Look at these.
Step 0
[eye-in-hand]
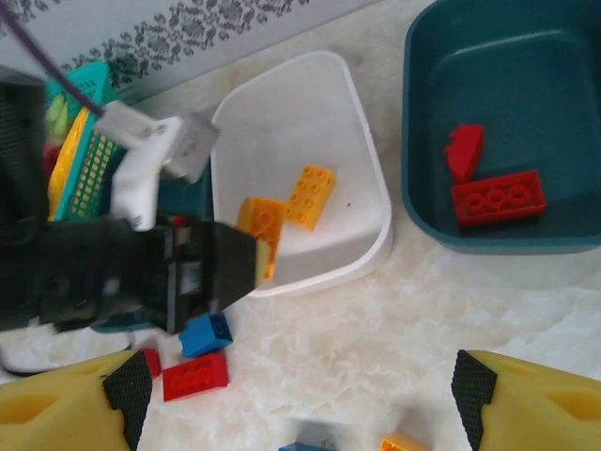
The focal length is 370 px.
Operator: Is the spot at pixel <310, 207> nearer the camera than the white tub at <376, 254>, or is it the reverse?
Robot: The white tub at <376, 254>.
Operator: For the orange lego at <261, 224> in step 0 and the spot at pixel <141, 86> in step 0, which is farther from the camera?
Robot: The spot at pixel <141, 86> in step 0.
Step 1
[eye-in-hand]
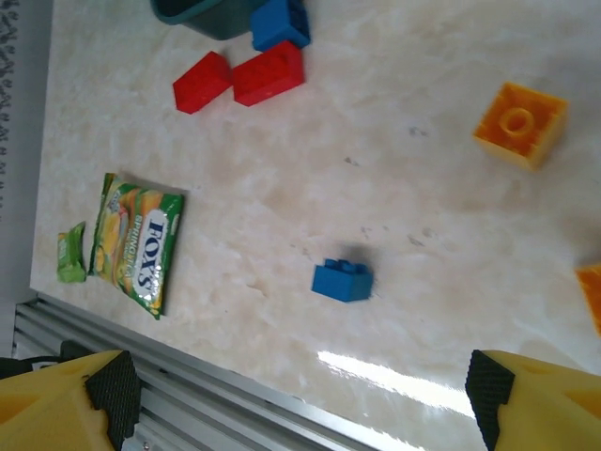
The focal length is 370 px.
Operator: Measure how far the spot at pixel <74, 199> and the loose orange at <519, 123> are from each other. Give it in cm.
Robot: 58.8 centimetres.
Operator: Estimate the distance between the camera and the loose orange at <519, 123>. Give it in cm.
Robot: 18.9 centimetres.
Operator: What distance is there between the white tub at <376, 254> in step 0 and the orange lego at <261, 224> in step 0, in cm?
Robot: 9.1 centimetres.
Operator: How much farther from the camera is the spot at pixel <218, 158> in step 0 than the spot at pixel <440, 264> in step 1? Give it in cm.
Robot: 14.8 centimetres.
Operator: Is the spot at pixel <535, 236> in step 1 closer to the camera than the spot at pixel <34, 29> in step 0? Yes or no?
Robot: Yes.
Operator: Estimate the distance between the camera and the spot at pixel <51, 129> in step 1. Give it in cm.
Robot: 62.3 centimetres.
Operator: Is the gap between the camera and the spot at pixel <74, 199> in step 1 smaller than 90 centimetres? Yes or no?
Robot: Yes.
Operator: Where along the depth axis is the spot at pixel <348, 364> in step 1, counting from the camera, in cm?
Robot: 27.8 centimetres.
